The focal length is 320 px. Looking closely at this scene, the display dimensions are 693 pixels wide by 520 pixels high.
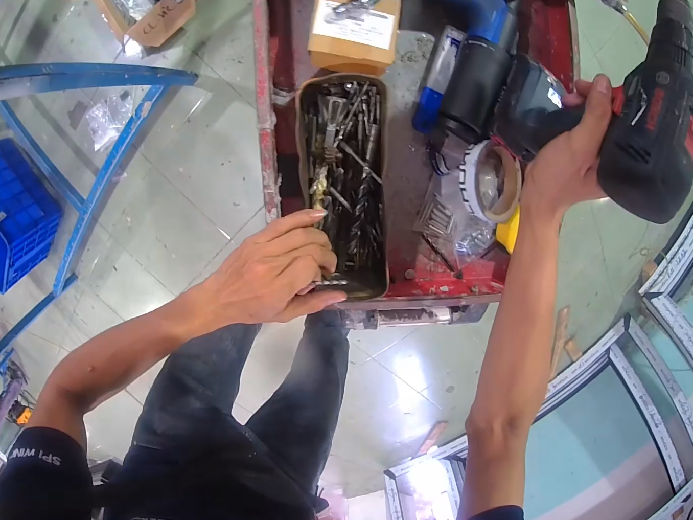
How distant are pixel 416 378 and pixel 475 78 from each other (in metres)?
1.469

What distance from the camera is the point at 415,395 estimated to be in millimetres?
1528

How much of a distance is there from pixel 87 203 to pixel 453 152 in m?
1.075

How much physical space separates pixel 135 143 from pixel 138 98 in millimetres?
161

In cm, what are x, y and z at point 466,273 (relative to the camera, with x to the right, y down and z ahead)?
(16.6, 2.1, 41.3)

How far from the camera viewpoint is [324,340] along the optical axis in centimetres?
64.2

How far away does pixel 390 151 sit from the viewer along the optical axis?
1.114 feet

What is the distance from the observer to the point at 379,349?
1362 mm

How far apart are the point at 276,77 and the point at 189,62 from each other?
734 millimetres

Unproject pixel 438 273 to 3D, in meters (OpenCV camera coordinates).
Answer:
(0.125, 0.019, 0.415)

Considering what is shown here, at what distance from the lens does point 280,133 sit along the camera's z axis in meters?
0.306

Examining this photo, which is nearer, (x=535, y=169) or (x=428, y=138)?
(x=535, y=169)

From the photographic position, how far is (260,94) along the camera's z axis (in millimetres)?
244

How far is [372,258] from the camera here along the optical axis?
37.6 centimetres

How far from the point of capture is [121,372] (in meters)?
0.249

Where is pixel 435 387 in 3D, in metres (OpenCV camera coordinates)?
(0.475, 0.670, 1.515)

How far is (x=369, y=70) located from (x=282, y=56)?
96 mm

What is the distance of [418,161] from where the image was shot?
0.341 meters

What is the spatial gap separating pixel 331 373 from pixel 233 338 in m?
0.202
